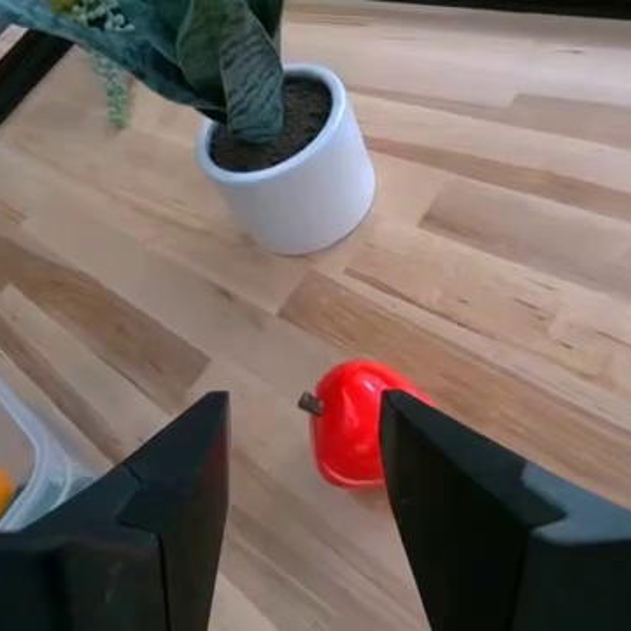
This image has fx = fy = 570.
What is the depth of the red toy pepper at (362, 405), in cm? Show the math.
Actual size ≈ 5.7 cm
Edges: (320, 474), (386, 369)
Size in the image = √((386 − 320)² + (474 − 369)²) = 124 px
Depth = focal length × actual size / size in the image = 570 × 5.7 / 124 = 26.2 cm
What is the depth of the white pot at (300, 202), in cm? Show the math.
Actual size ≈ 8.9 cm
Edges: (230, 208), (357, 123)
Size in the image = √((357 − 230)² + (208 − 123)²) = 153 px
Depth = focal length × actual size / size in the image = 570 × 8.9 / 153 = 33.2 cm
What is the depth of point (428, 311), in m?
0.315
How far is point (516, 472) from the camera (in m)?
0.071
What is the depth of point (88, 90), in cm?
60.4
